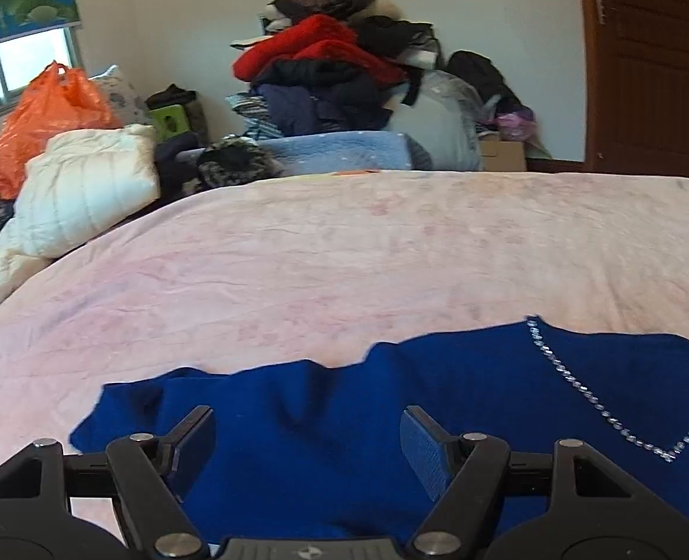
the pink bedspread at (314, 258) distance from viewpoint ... 50.2 centimeters
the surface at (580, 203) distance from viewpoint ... 55.4 centimeters
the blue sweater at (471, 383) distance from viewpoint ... 30.5 centimeters
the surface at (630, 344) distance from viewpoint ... 31.3 centimeters
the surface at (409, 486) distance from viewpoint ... 24.0 centimeters
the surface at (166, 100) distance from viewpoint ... 236.9 centimeters
